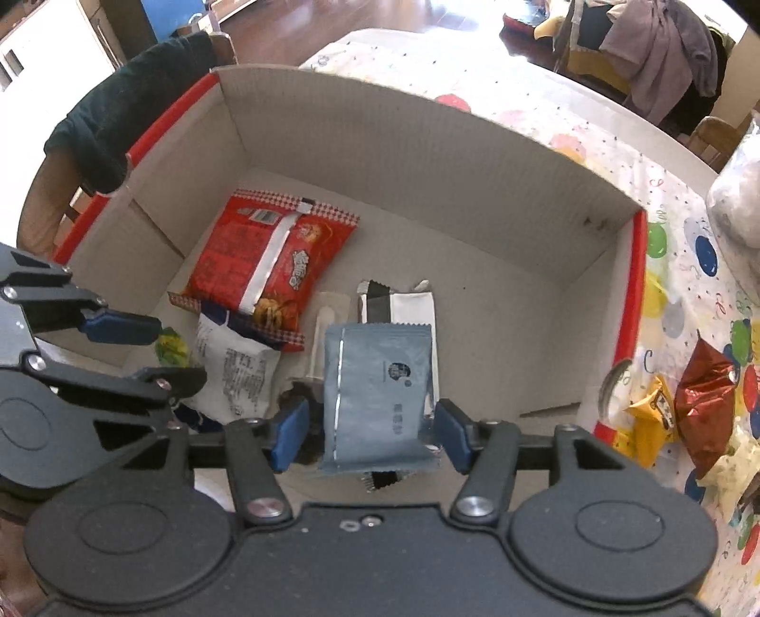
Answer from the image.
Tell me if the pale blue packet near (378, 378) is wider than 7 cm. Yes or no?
no
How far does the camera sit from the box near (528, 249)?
about 21.6 cm
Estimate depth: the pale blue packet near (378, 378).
about 18.2 cm
